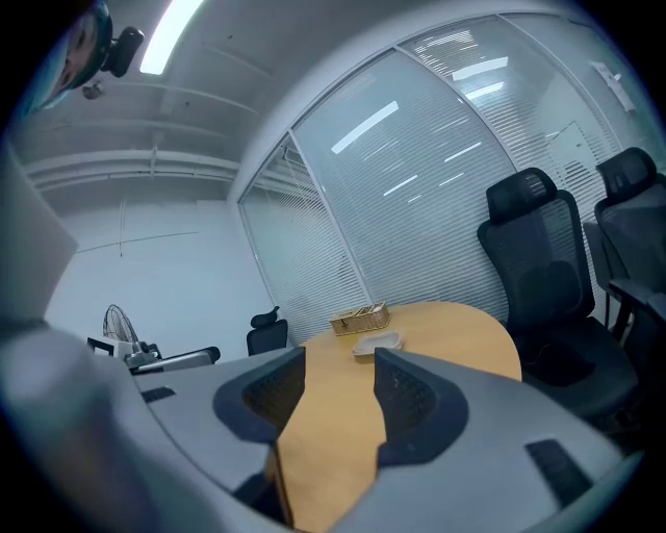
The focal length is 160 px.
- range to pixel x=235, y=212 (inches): 71.8
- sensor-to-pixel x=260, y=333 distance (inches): 53.1
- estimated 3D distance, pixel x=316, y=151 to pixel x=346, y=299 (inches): 46.1
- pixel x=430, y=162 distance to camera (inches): 27.5
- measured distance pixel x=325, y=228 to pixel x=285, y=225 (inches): 17.9
